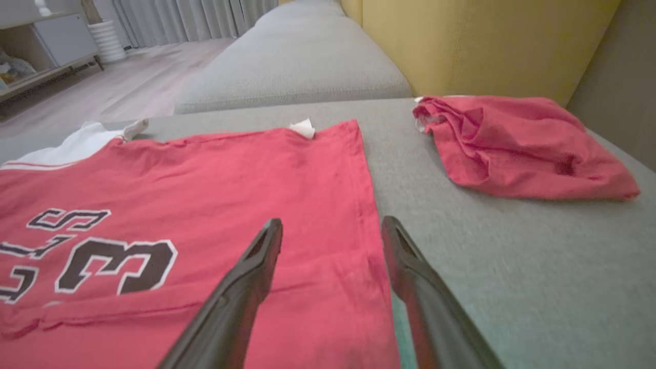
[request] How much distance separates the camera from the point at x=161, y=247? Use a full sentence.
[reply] From the viewpoint of this photo, the point at x=161, y=247 is 176 mm away.
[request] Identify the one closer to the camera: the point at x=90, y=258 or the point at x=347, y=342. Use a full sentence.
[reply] In the depth comparison of the point at x=90, y=258 and the point at x=347, y=342, the closer one is the point at x=347, y=342.
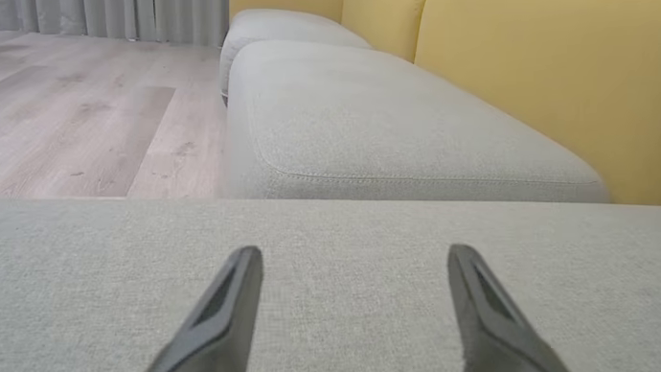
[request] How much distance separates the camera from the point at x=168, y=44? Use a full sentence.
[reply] From the viewpoint of this photo, the point at x=168, y=44 is 3358 mm away.
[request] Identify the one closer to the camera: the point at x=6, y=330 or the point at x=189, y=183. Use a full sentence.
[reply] In the depth comparison of the point at x=6, y=330 and the point at x=189, y=183, the closer one is the point at x=6, y=330.
